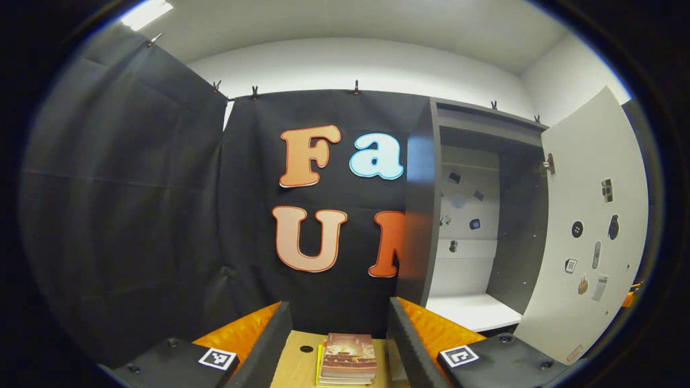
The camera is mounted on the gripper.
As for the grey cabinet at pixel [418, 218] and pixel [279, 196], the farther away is pixel [279, 196].
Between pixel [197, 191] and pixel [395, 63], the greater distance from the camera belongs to pixel [395, 63].
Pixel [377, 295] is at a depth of eighty-one centimetres.
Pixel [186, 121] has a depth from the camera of sixty-eight centimetres.
